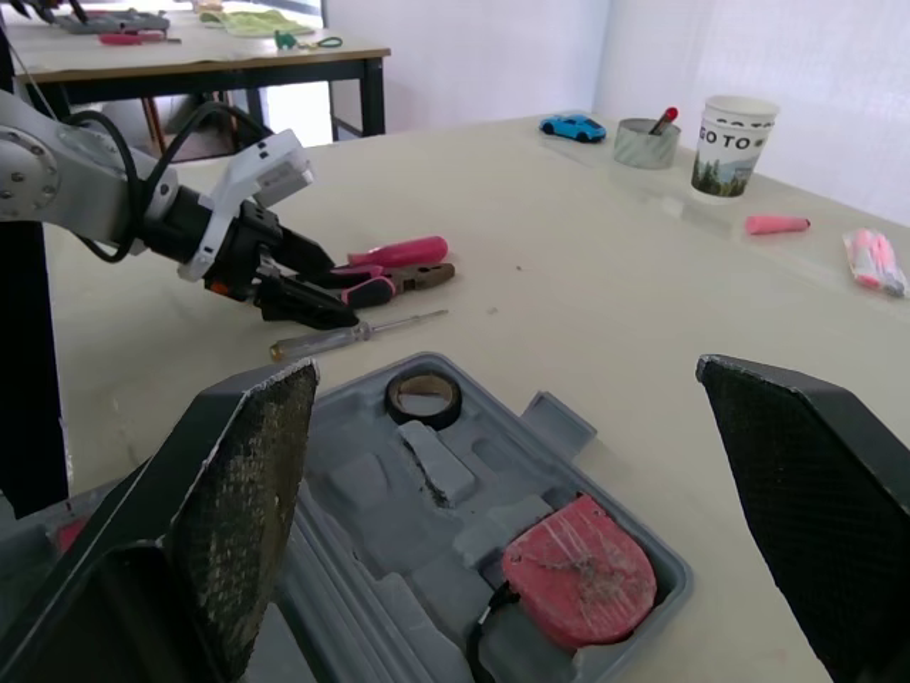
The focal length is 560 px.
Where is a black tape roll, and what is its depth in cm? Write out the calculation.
Location: (424, 383)
Opposite edges: (386, 400), (461, 400)
Apparent size = 461 - 386 = 75 px
Real size: about 4.4 cm
Distance = focal length * real size / apparent size = 560 * 4.4 / 75 = 32.9 cm
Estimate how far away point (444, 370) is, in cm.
35.0
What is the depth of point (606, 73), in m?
1.01
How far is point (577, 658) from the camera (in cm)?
21.1
